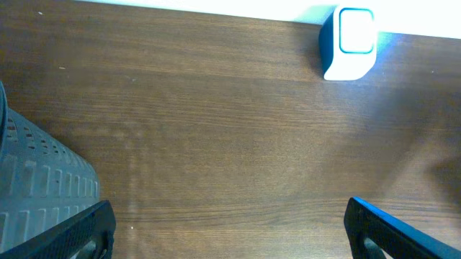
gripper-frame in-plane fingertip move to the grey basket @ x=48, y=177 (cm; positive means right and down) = -15.9, 5.4
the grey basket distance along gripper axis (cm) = 9.2
